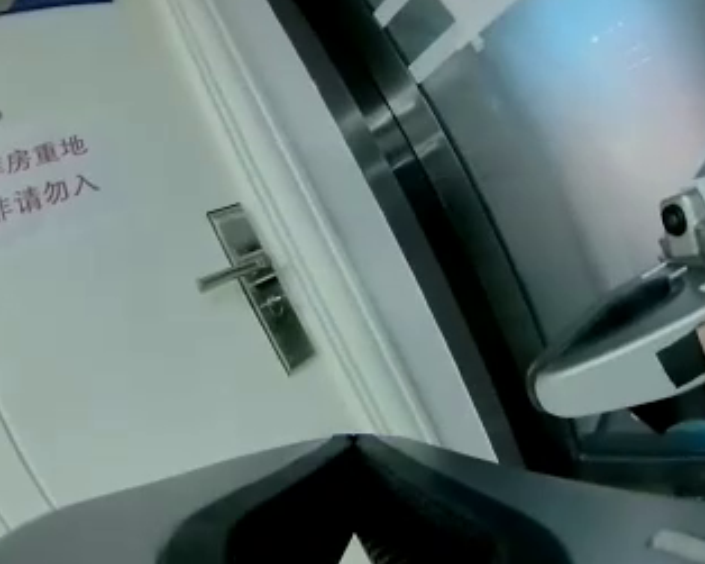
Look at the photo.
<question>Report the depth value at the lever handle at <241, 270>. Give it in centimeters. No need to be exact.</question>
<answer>56</answer>
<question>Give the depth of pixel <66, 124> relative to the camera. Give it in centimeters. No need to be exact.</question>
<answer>44</answer>
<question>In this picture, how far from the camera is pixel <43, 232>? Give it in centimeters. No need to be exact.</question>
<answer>40</answer>
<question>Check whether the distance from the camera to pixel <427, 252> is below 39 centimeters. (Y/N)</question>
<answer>N.</answer>
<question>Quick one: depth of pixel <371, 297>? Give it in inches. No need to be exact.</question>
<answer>27</answer>
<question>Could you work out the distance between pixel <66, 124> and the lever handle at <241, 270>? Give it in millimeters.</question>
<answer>410</answer>
